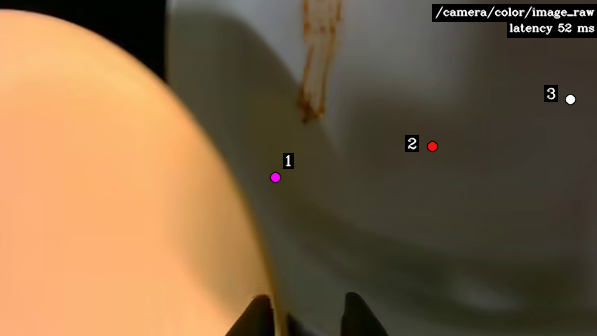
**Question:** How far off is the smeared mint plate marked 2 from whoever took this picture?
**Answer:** Somewhere near 5 inches.

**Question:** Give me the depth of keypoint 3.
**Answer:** About 4 inches.

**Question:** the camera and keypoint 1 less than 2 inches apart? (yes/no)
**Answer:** no

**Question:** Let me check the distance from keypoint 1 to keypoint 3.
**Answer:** Around 3 inches.

